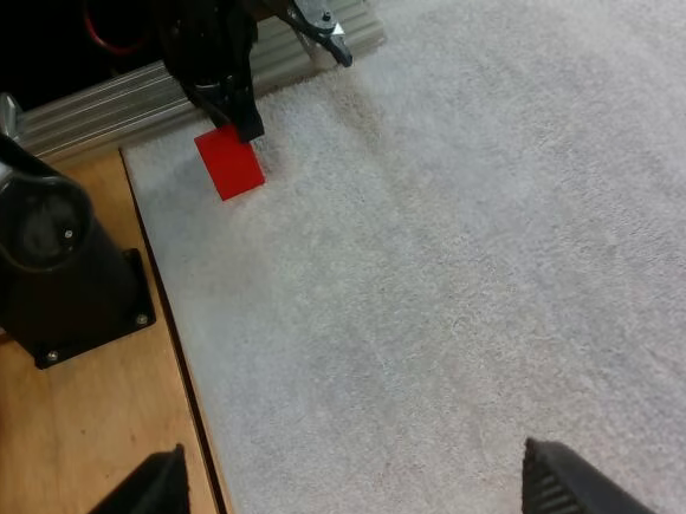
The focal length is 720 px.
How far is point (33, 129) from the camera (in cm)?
66.8
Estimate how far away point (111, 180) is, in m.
0.630
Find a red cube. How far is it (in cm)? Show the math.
Pixel: (231, 163)
Endpoints: (217, 129), (244, 192)
Size in pixels = √((244 − 217)² + (192 − 129)²) = 69 px
Actual size ≈ 5.6 cm
Depth = focal length × actual size ÷ size in pixels = 720 × 5.6 ÷ 69 = 58.4 cm
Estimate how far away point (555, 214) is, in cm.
51.1
